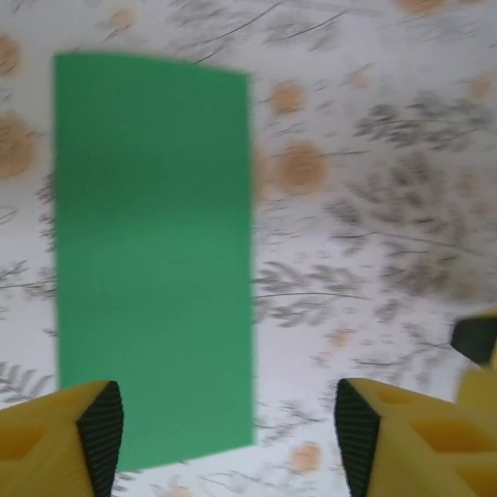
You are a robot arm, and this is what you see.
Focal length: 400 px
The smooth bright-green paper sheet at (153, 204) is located 12 cm from the end effector's fingertips.
